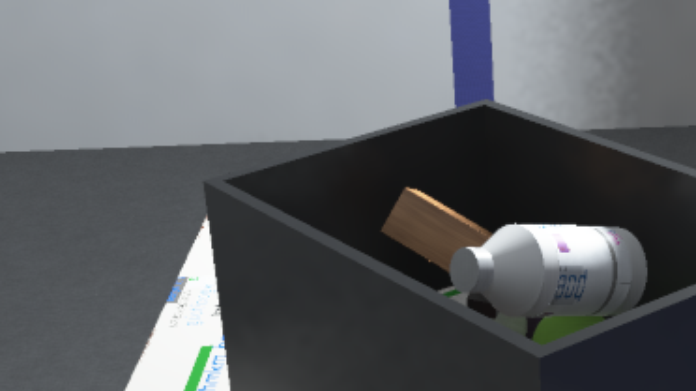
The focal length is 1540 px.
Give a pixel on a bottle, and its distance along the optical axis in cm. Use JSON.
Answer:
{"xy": [554, 270], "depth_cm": 101.1}

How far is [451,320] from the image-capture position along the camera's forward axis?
0.88 meters

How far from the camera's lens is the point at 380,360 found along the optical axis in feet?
3.16

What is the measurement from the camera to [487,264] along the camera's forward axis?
999mm

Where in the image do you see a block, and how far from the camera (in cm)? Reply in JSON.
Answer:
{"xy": [431, 229], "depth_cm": 113.9}

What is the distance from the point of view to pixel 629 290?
1.05m

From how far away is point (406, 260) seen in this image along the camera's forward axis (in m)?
1.23

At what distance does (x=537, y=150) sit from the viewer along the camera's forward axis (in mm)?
1187

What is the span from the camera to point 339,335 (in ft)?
3.29

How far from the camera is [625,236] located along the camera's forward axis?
3.496 feet
